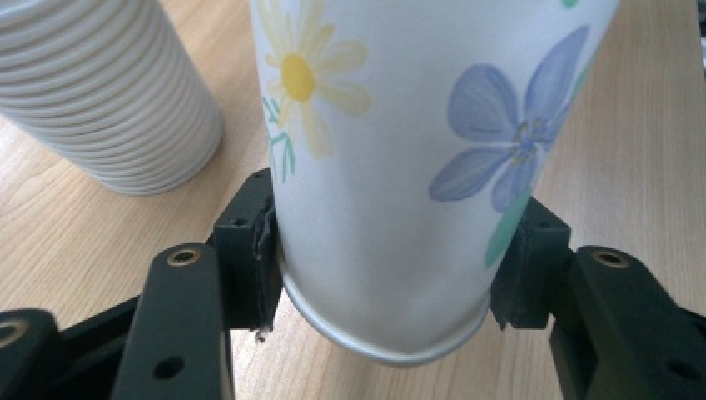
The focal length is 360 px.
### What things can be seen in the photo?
There is a cup with a flower pattern, a ribbed cup-like object, a gripper and a wooden-looking surface.

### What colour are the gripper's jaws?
The gripper's jaws are black.

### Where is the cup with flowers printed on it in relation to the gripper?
The flowered cup is between the two jaws of the gripper.

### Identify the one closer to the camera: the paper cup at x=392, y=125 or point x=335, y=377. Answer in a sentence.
I'd say the paper cup at x=392, y=125.

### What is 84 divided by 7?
84 divided by 7 is 12.

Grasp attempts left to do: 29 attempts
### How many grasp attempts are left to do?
There are 29 attempts left to do.

